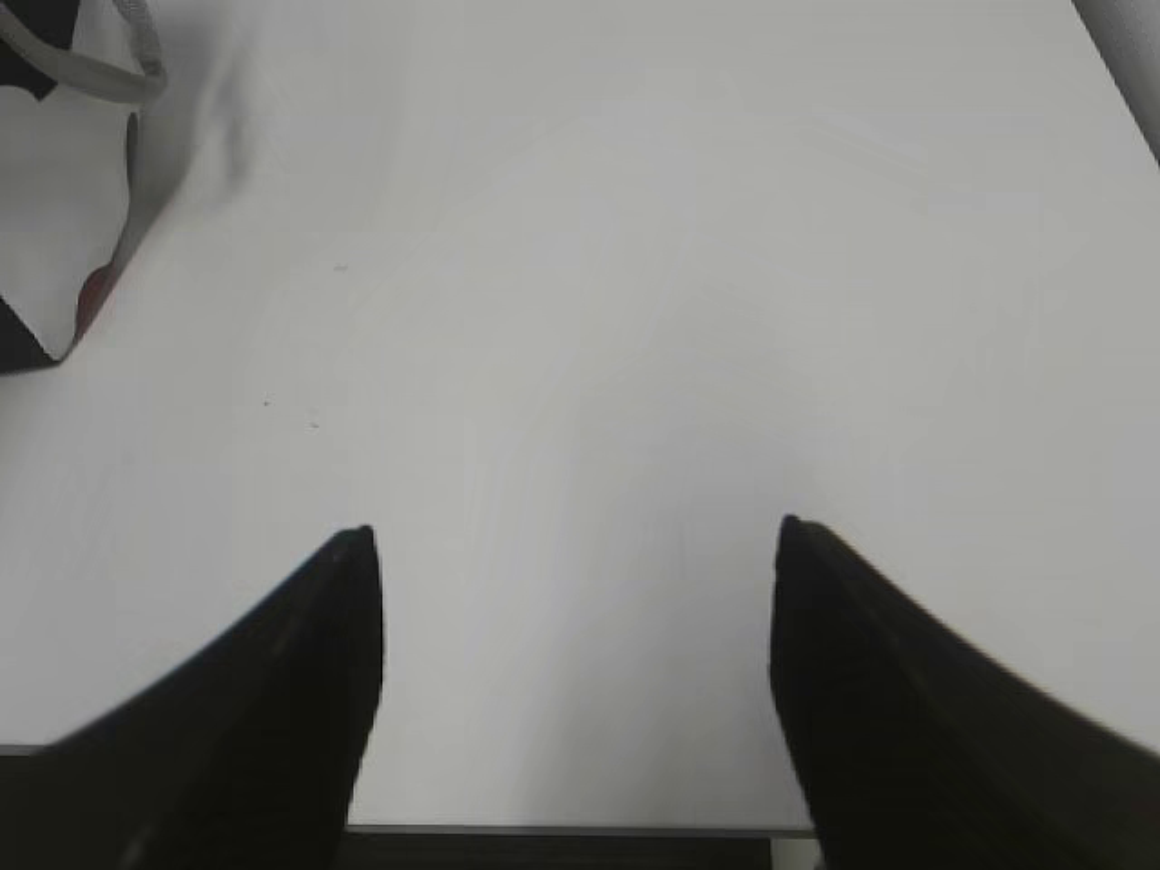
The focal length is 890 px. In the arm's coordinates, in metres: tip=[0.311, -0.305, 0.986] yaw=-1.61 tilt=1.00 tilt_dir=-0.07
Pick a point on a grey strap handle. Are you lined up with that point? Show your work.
Grey strap handle: pixel (82, 73)
Spot straight below the gripper: (540, 826)
Error right in the image ~ -0.199 m
Error up in the image ~ 0.288 m
Image right, in the arm's axes = (cos(yaw), sin(yaw)) = (cos(-1.61), sin(-1.61)) = (-0.039, -0.999)
Image up, in the arm's axes = (-sin(yaw), cos(yaw)) = (0.999, -0.039)
Move = error right * image right + error up * image up = -0.199 * (-0.039, -0.999) + 0.288 * (0.999, -0.039) = (0.295, 0.188) m
Target = tip + move = (0.311, -0.305) + (0.295, 0.188) = (0.606, -0.117) m
Length of the move = sqrt(0.295**2 + 0.188**2) = 0.350 m
Lined up (within 0.02 m)? 0.350 >= 0.02, so no
